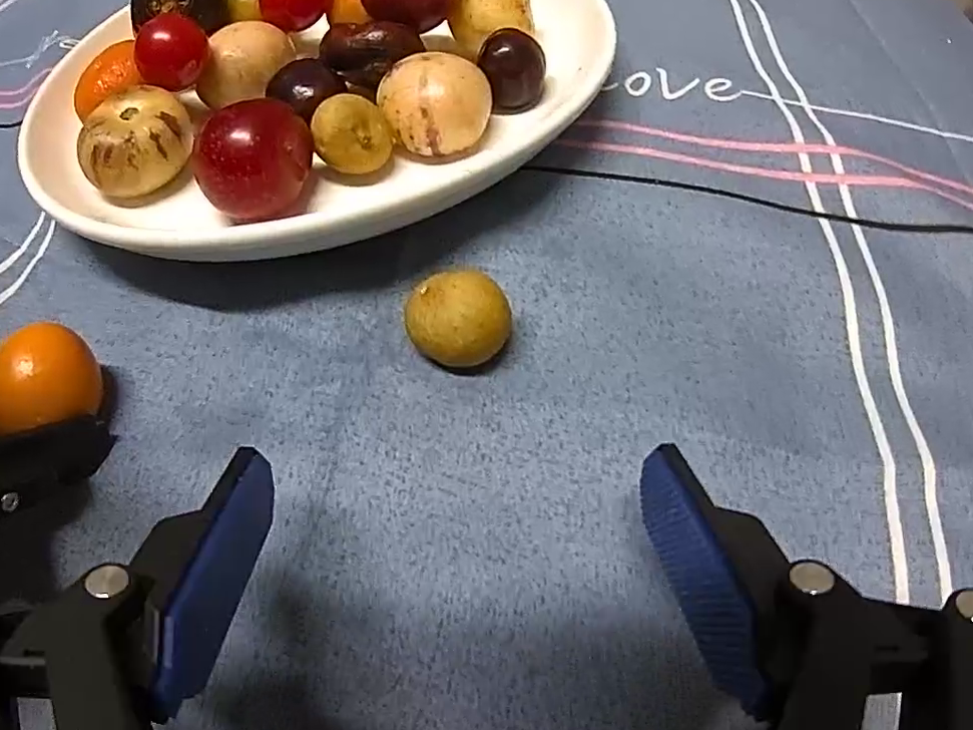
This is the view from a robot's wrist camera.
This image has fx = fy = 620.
Q: How far away does the yellow-brown round fruit sit from the point where this was shot? Reply in plain English.
A: Depth: 0.152 metres.
Q: open gripper how much for the yellow-brown round fruit? Reply in plain English.
A: Around 0.027 metres, I'd say.
